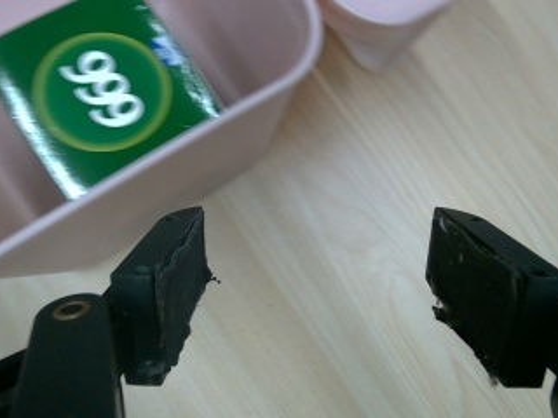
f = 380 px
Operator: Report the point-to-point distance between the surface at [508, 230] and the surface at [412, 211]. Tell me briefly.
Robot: Best guess: 0.076 meters.
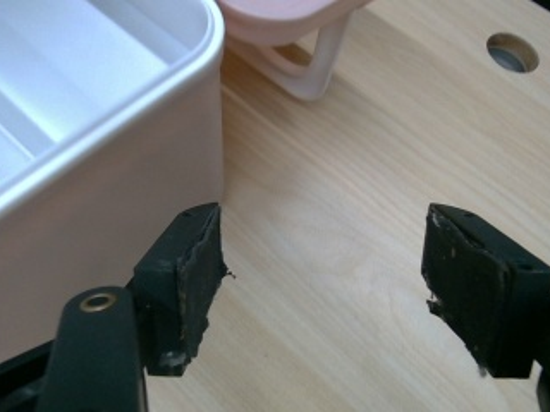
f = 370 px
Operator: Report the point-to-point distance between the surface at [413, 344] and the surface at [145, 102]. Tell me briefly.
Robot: Best guess: 0.194 meters.
